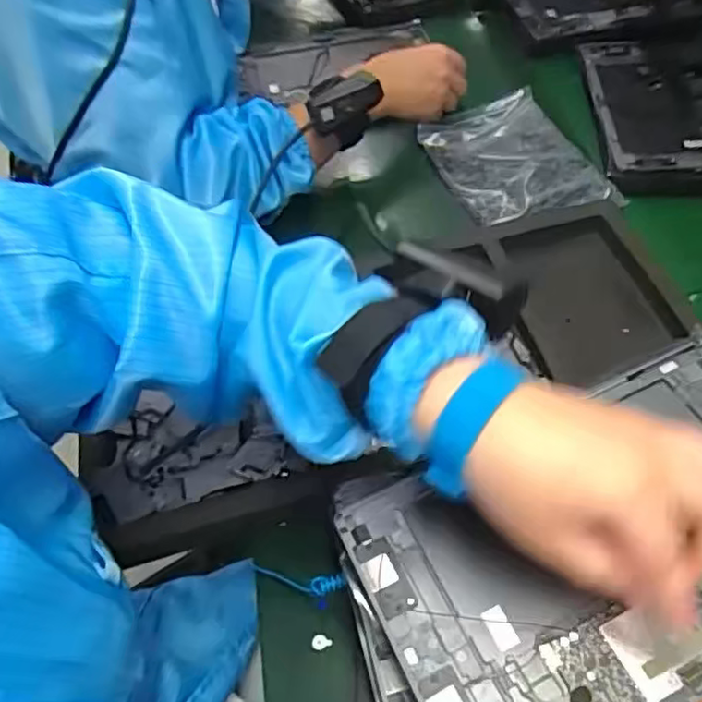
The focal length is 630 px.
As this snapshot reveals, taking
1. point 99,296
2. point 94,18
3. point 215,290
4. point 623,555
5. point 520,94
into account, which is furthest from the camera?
point 520,94

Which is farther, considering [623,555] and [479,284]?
[479,284]

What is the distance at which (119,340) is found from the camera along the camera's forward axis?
0.31 m

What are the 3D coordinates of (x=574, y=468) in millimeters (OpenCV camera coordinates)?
(88, 47, 238)

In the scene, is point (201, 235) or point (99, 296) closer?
point (99, 296)

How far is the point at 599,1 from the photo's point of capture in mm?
813

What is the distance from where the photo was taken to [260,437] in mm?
467

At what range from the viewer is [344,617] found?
1.322ft

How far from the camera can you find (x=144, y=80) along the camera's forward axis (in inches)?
21.97

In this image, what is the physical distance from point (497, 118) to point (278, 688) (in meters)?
0.62

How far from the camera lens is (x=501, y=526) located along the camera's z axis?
25.6cm

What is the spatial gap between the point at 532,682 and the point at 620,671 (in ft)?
0.13

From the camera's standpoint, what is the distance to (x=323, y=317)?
0.985ft

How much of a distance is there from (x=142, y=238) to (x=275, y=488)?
20.3cm

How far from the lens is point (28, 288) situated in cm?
27.3

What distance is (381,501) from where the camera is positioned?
342 mm

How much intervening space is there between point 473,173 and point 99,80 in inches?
13.65

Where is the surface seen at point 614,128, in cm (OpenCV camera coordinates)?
(29.1, -24.3, 68.4)

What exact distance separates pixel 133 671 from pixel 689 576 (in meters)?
0.26

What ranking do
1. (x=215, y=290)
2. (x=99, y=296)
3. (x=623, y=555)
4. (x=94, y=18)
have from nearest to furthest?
(x=623, y=555)
(x=99, y=296)
(x=215, y=290)
(x=94, y=18)

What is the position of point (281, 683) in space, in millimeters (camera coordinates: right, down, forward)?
(-44, 212, 393)

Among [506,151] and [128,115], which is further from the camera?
[506,151]

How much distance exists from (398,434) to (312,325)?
65mm
